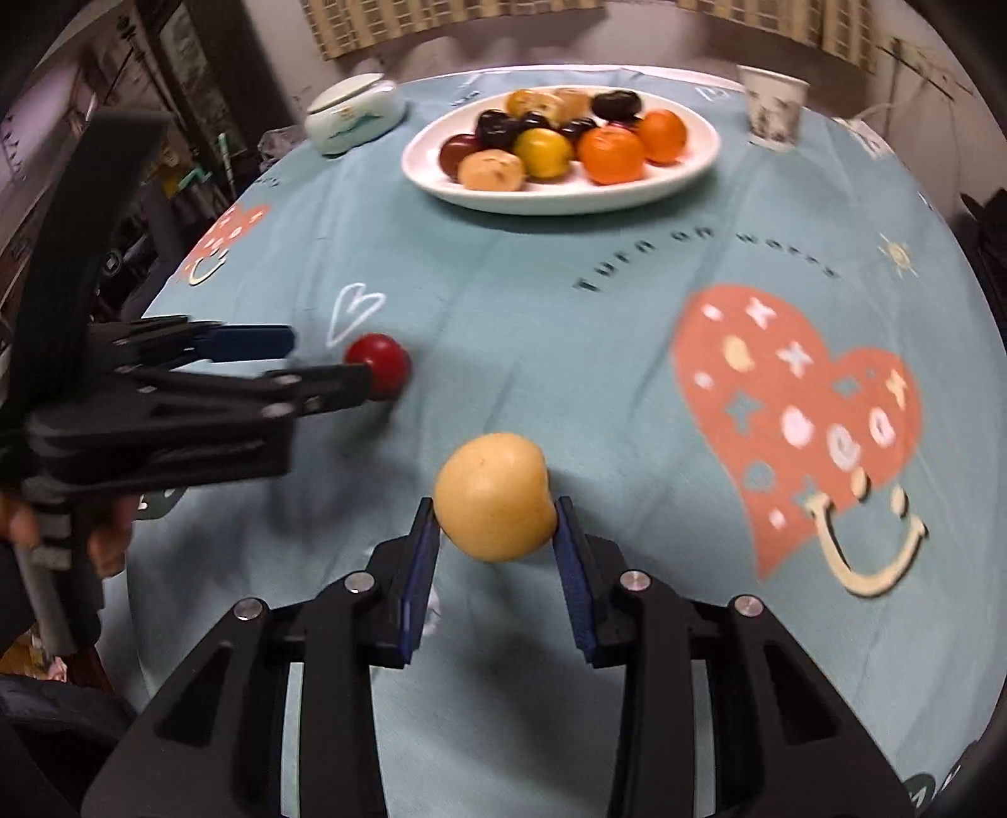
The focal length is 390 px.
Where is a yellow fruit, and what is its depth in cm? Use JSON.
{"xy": [495, 509], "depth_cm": 9.7}
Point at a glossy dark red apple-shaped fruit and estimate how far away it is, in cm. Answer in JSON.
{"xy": [389, 365], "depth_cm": 17.3}
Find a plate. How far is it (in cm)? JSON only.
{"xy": [574, 194], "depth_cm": 18.3}
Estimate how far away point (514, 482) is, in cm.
9.9
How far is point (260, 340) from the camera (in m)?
0.172
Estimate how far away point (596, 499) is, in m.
0.144
